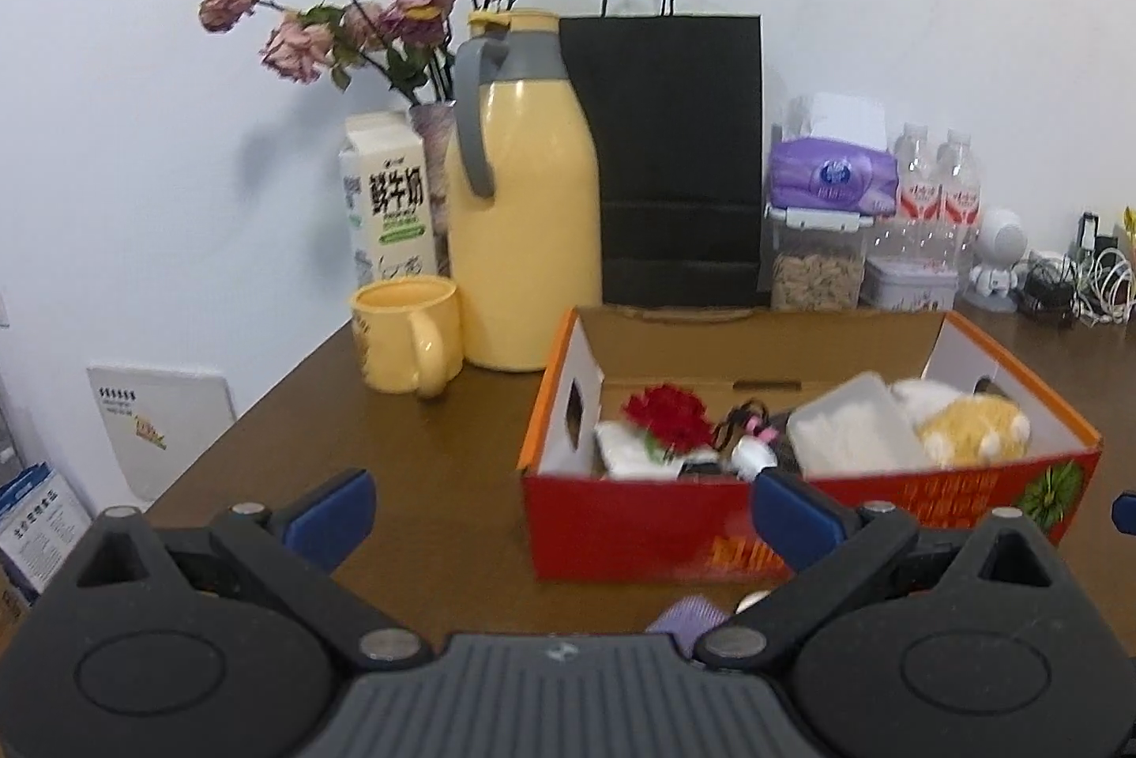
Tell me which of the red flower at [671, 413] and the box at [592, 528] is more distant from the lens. The red flower
